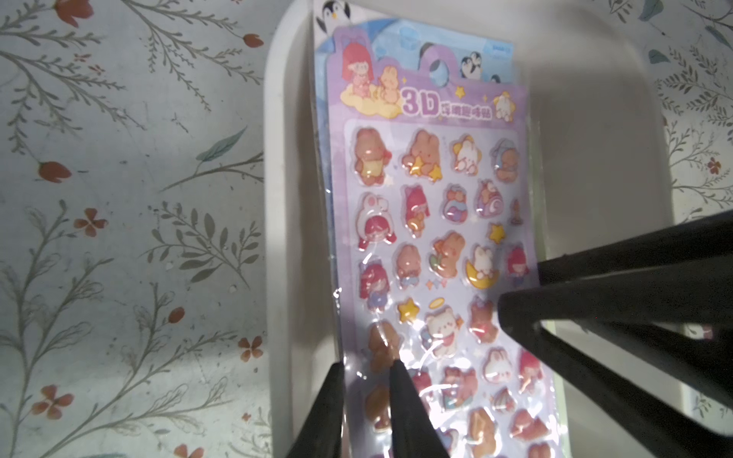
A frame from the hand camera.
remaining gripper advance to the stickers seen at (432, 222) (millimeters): 31
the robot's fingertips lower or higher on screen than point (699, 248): lower
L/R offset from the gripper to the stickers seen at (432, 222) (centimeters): right by 2.7
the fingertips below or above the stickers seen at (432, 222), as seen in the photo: below
